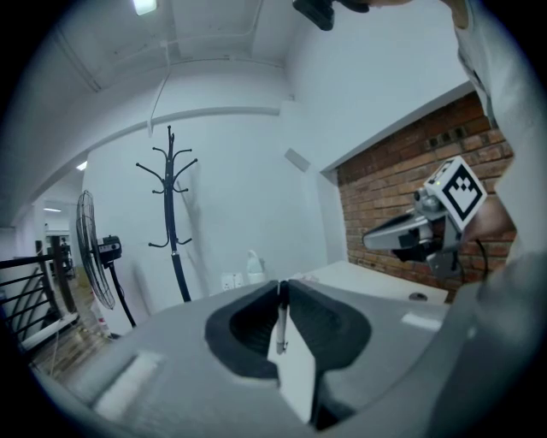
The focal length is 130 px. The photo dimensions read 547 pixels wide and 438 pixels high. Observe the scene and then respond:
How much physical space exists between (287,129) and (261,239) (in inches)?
35.14

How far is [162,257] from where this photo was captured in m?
0.737

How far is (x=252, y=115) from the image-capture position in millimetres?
953

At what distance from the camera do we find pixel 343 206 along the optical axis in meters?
0.929

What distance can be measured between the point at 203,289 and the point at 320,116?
59.38 inches

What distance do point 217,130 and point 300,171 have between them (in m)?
0.765

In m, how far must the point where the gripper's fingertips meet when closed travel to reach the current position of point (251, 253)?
0.406

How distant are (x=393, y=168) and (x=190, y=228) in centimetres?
129.4

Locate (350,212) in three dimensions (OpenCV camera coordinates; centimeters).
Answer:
(53.4, -4.1, 86.2)

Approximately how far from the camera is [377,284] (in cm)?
41.1

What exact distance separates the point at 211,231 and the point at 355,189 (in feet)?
3.392

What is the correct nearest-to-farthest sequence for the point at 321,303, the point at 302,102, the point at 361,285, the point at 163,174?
the point at 321,303 < the point at 361,285 < the point at 163,174 < the point at 302,102

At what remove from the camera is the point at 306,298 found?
80 mm

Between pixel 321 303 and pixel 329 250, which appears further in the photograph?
pixel 329 250

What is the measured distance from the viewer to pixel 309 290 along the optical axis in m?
0.084

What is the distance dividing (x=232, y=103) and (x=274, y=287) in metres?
1.348

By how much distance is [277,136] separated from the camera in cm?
100.1

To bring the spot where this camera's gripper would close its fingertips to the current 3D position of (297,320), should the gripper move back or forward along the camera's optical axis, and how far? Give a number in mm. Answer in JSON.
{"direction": "back", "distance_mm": 18}

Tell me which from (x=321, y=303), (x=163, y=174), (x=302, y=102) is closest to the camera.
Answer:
(x=321, y=303)

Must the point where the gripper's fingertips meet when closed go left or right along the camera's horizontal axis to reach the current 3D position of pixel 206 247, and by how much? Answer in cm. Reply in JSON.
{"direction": "left", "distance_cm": 50.2}

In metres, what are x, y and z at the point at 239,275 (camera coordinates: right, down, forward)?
(-0.150, 0.233, 0.484)

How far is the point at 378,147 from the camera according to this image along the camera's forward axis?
0.564 m

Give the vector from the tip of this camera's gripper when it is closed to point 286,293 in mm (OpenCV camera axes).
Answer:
(1, 14, -5)

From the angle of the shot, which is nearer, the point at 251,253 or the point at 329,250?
the point at 251,253

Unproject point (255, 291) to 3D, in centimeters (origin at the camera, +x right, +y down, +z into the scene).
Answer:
(-1.6, 5.4, 8.7)

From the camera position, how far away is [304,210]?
3.337ft

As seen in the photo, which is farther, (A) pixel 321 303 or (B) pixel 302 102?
(B) pixel 302 102
